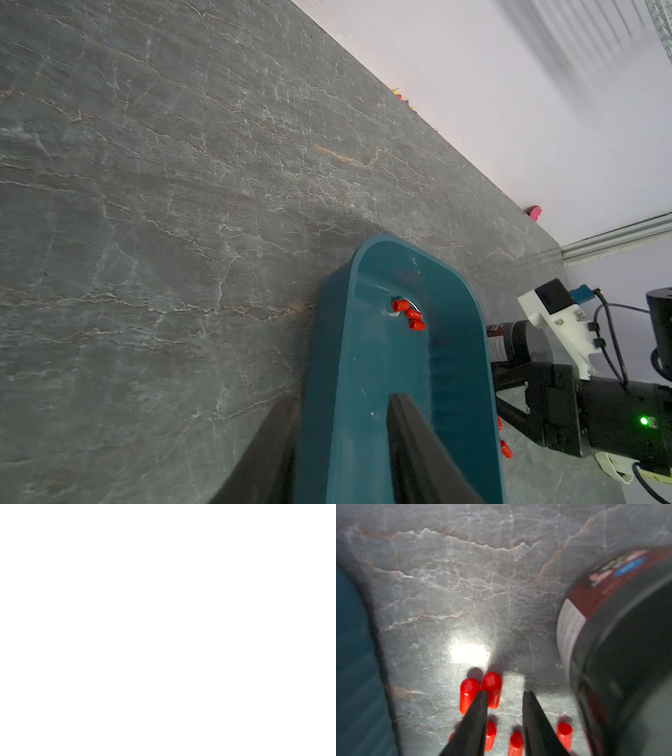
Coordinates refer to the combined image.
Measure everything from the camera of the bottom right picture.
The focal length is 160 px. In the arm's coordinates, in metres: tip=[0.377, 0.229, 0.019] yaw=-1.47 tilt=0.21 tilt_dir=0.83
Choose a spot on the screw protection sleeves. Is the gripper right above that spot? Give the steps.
Screw protection sleeves: at (492, 686)
Where the gripper would land: (506, 693)
Offset right in the image ~ -0.007 m
Offset up in the image ~ 0.008 m
Image right, in the arm's axes = (cos(yaw), sin(yaw)) = (cos(-1.47), sin(-1.47)) = (0.101, -0.995)
Image up, in the arm's axes = (-sin(yaw), cos(yaw)) = (0.995, 0.101)
Move = offset right * image right + offset up * image up = -0.007 * (0.101, -0.995) + 0.008 * (0.995, 0.101) = (0.007, 0.008) m
Target = tip + move = (0.377, 0.229) + (0.007, 0.008) = (0.384, 0.237) m
Length of the move = sqrt(0.007**2 + 0.008**2) = 0.011 m
Lined up (within 0.02 m)? 0.011 < 0.02, so yes
